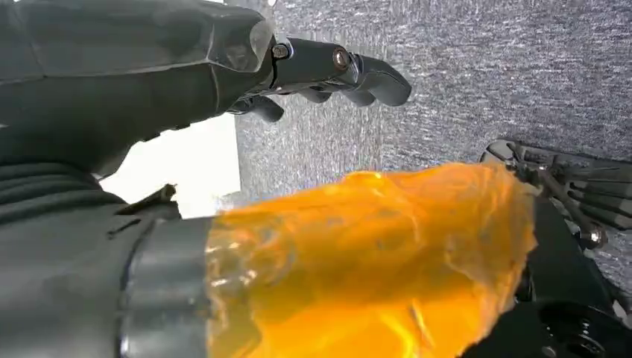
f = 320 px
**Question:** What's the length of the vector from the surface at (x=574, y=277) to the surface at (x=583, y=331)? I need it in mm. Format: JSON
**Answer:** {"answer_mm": 61}

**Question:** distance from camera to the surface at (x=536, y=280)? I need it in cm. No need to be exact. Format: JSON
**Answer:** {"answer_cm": 26}

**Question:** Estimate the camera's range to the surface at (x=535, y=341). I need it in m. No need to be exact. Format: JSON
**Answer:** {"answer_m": 0.19}

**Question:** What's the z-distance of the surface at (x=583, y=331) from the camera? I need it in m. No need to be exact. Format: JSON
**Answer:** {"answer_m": 0.21}

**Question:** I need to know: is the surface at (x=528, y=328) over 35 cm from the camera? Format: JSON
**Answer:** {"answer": false}

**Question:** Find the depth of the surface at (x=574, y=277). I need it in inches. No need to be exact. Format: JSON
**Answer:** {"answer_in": 10}

